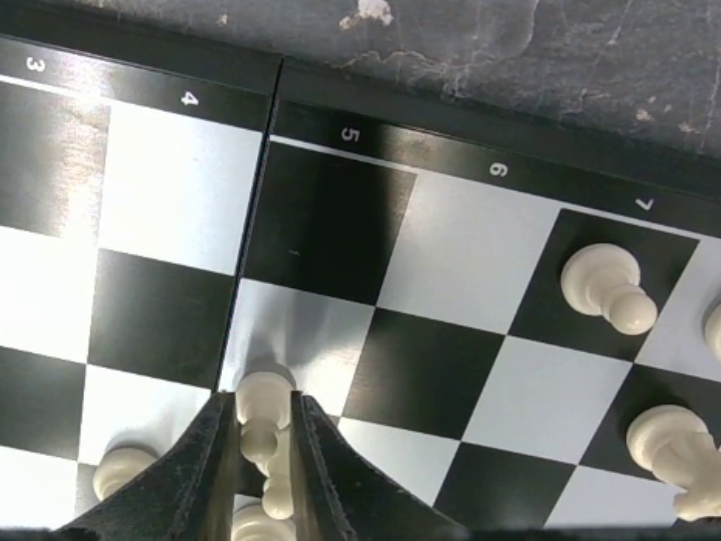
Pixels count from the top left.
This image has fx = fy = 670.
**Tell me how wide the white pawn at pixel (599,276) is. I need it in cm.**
~2.1 centimeters

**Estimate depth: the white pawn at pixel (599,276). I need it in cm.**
~13.8 centimeters

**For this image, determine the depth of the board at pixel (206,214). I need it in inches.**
~5.7 inches

